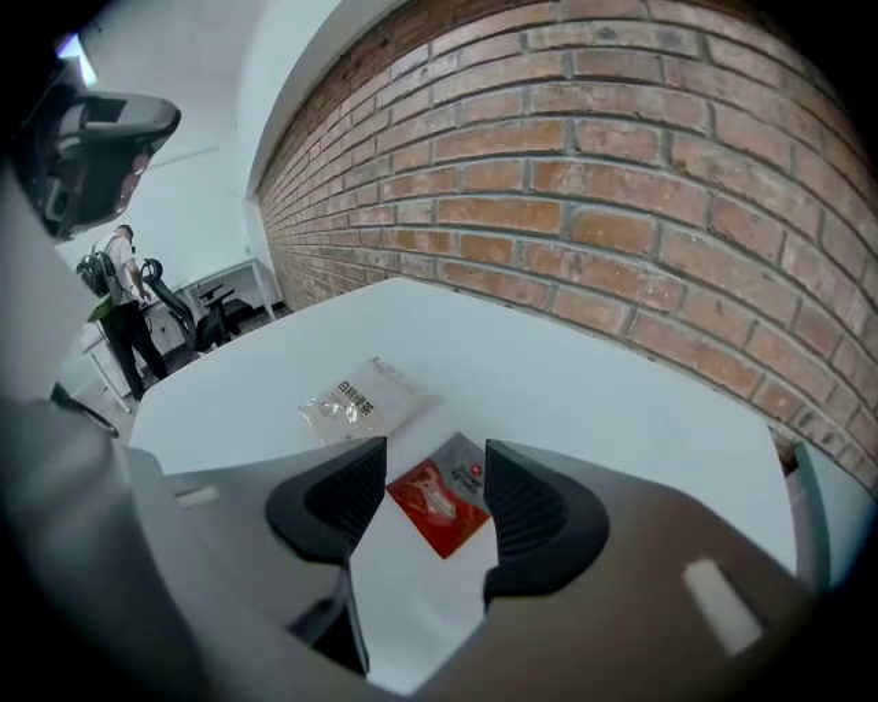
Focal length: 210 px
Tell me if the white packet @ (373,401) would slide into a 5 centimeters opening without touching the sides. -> No.
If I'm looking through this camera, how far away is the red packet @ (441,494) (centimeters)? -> 12.2 centimeters.
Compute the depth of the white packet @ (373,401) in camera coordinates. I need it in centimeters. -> 18.0 centimeters.
